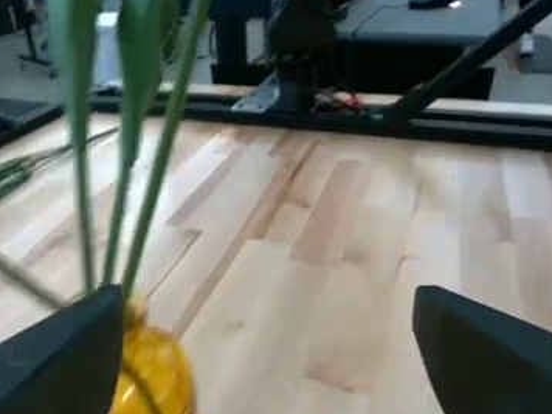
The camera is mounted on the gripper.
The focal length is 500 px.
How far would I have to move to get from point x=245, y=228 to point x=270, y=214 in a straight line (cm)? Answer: 3.5 cm.
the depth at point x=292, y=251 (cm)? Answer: 43.7 cm.
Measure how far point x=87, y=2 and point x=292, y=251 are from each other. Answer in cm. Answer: 32.3 cm.
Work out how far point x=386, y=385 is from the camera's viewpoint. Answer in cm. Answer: 31.0 cm.
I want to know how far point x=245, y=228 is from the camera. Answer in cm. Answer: 47.2 cm.
